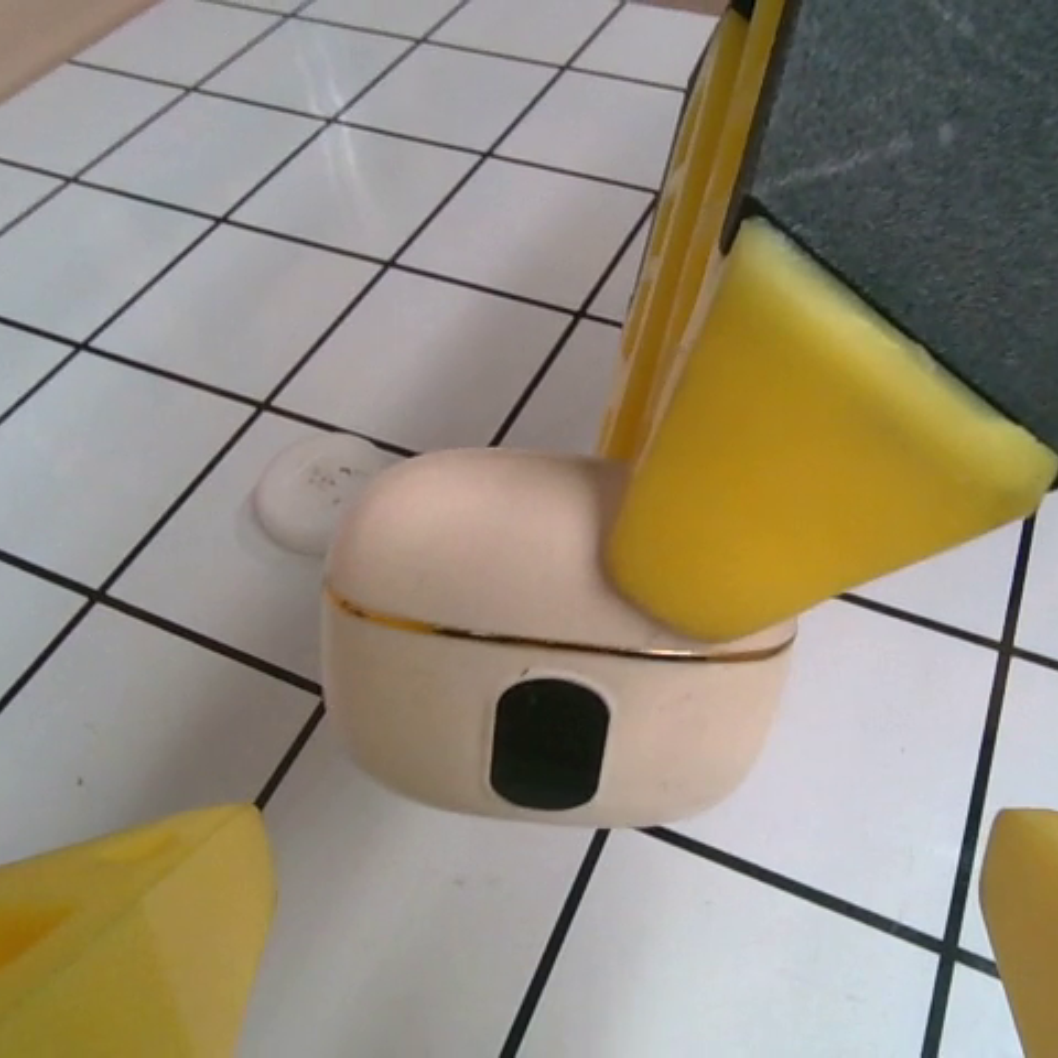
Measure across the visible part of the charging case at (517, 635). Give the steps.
Physical size ≈ 5.1 cm
Opposite edges: (323, 615), (788, 665)
Apparent size = √((788 − 323)² + (665 − 615)²) = 468 px
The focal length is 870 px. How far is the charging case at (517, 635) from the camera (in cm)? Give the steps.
Depth = focal length × physical size ÷ apparent size = 870 × 5.1 ÷ 468 = 9.5 cm
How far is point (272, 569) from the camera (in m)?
0.314
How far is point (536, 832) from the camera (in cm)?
25.8
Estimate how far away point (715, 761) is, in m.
0.098
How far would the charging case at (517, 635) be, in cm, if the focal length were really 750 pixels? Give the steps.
Depth = focal length × physical size ÷ apparent size = 750 × 5.1 ÷ 468 = 8.2 cm
